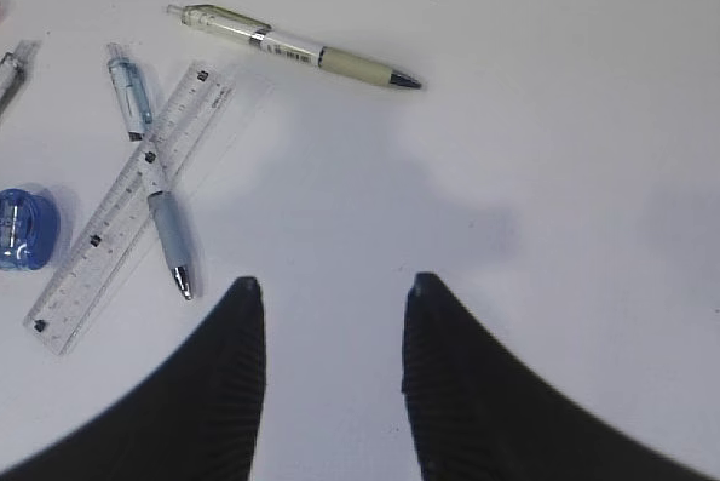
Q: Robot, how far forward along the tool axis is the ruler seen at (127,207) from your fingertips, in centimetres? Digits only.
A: 17.3
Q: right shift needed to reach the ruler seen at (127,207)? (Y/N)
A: N.
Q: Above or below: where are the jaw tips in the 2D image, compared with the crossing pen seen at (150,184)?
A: Below.
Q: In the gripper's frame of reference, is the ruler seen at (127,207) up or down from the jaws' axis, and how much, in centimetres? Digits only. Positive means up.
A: -7.3
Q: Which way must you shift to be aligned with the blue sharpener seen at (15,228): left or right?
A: left
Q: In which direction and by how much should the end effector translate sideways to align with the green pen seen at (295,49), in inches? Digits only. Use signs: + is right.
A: -0.5
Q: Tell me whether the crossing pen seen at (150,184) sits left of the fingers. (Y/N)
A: Y.
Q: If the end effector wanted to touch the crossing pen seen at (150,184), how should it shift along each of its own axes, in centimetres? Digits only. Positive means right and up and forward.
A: (-8.7, -6.0, 17.3)
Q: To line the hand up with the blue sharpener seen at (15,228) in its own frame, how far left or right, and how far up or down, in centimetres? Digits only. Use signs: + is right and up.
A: (-15.3, -7.7)
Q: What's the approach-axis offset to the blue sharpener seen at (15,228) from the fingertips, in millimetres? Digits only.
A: 162
